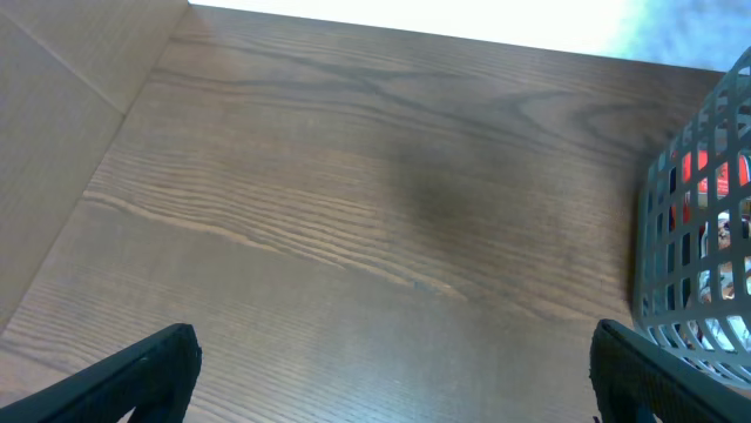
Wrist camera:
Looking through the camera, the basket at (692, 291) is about 27 centimeters away.
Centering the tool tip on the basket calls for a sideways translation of 22 centimeters to the right.
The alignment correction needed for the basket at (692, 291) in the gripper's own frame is 22 centimeters to the right and 9 centimeters down.
